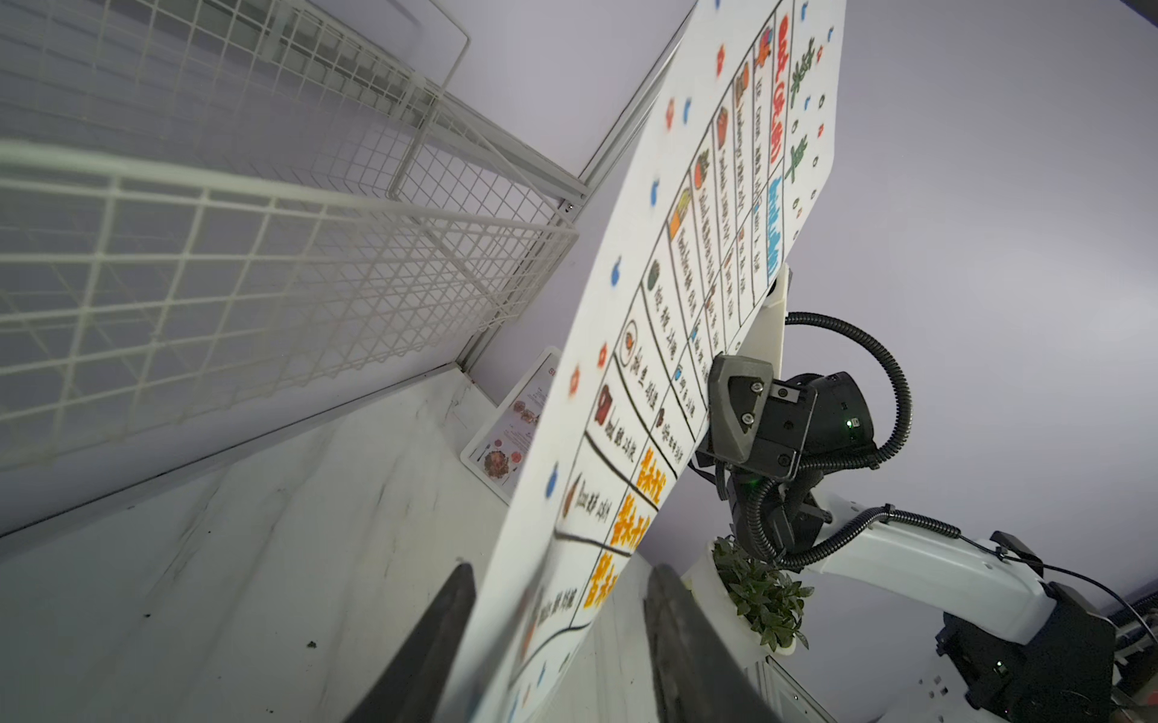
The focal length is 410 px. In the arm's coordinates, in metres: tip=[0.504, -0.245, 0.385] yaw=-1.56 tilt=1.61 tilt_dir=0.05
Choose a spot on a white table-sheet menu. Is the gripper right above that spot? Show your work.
White table-sheet menu: pixel (689, 282)
Where the gripper would land: (542, 614)
Gap right in the picture ≈ 0.003 m
Gap up in the picture ≈ 0.066 m
Picture right, in the arm's axes = (cos(yaw), sin(yaw)) = (cos(-1.56), sin(-1.56)) = (0.011, -1.000)
Picture up, in the arm's axes = (-sin(yaw), cos(yaw)) = (1.000, 0.011)
Move = gap right × picture right + gap up × picture up = 0.003 × (0.011, -1.000) + 0.066 × (1.000, 0.011) = (0.066, -0.002) m
New position = tip + move = (0.504, -0.245) + (0.066, -0.002) = (0.570, -0.247) m
Distance to move = √(0.066² + (-0.002)²) = 0.066 m
Lined up (within 0.02 m)? 0.066 ≥ 0.02, so no
